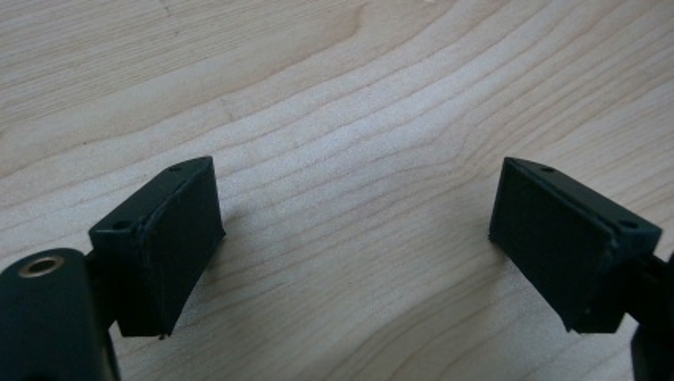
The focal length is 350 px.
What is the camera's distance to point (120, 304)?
0.213 ft

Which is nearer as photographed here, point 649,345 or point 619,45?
point 649,345

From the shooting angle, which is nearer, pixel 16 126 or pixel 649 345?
pixel 649 345

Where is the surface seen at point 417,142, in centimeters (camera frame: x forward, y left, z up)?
(11.7, -2.8, 1.6)

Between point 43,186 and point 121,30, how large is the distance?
0.215 feet

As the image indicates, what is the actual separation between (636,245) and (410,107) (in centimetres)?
7.8

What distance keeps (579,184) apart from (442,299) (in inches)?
1.79

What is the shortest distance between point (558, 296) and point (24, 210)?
14.6 cm

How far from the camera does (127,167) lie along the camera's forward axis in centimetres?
11.0

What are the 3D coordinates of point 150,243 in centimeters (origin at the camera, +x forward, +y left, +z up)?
(6.4, 3.5, -1.0)

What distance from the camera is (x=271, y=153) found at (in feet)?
0.372

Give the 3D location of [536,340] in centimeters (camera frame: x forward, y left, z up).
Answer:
(9.4, -5.5, -4.2)

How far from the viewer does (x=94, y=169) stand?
10.9cm

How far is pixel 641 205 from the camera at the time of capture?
11.0 cm

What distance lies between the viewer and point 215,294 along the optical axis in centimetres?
9.6

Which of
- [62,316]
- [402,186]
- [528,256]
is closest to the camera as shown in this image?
[62,316]

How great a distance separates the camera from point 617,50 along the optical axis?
0.137 metres

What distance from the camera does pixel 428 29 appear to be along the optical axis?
13.7 cm

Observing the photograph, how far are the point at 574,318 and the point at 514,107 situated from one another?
0.080 meters

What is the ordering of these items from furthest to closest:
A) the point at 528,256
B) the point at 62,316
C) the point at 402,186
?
the point at 402,186
the point at 528,256
the point at 62,316

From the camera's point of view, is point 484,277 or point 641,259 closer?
point 641,259

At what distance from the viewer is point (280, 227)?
0.104 m

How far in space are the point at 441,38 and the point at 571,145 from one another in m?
0.062
